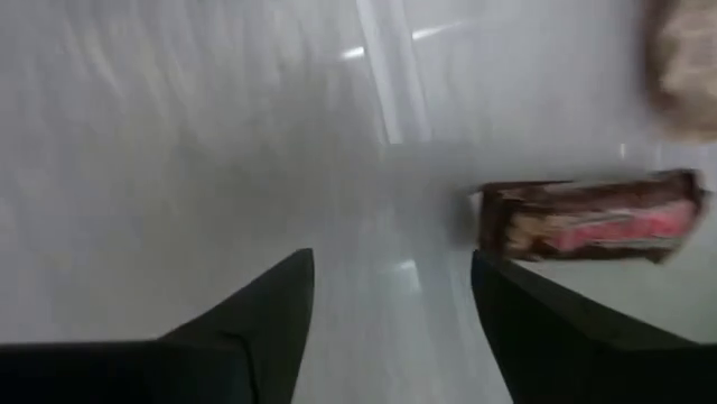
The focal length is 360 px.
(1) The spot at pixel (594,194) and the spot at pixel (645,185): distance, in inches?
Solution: 0.8 in
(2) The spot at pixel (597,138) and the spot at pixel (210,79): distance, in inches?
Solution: 5.7 in
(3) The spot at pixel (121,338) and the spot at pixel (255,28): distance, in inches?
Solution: 5.1 in
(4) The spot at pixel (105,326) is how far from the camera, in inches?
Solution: 5.6 in
